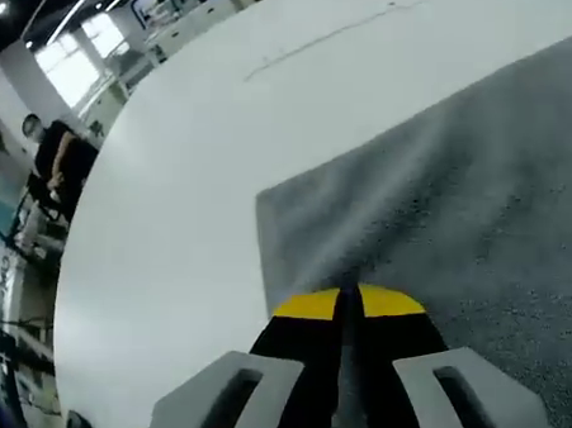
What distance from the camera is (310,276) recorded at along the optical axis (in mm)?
139

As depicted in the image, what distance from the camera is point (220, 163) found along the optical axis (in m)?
0.238

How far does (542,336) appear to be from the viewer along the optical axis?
0.072m

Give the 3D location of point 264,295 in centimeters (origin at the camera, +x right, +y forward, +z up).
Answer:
(-1.4, 15.1, -4.7)

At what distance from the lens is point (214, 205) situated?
21.1 cm

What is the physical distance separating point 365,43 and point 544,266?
266 millimetres

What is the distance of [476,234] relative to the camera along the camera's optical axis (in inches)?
4.25

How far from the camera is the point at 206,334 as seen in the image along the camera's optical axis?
157 mm

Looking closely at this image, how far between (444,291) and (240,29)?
0.639m

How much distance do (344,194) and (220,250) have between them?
0.309 ft

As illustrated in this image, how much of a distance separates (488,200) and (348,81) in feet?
0.529

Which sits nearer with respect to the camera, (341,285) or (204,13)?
(341,285)

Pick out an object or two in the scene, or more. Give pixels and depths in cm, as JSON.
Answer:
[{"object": "towel", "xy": [535, 196], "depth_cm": 9.4}]

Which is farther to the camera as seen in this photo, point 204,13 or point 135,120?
point 204,13

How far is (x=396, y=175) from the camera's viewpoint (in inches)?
5.60

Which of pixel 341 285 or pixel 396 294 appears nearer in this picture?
pixel 396 294

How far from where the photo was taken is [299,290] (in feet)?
0.452

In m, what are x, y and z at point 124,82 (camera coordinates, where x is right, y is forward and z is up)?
(-1.615, 2.013, 1.128)
